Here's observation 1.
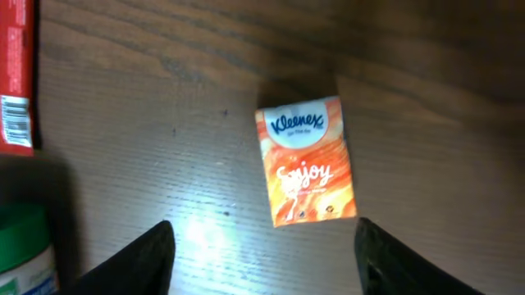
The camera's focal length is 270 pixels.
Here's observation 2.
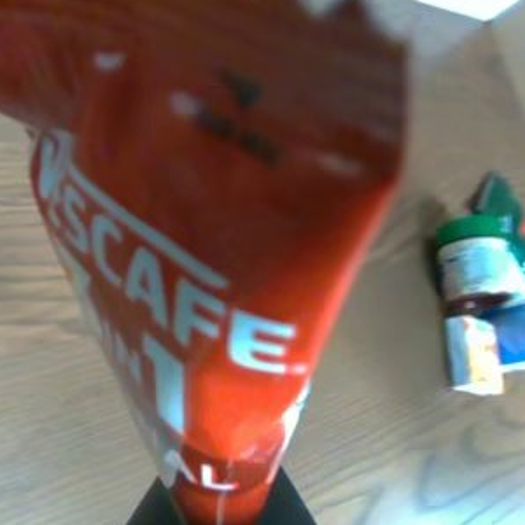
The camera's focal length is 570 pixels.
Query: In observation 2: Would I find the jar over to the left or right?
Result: right
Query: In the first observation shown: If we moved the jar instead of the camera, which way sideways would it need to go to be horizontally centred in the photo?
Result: right
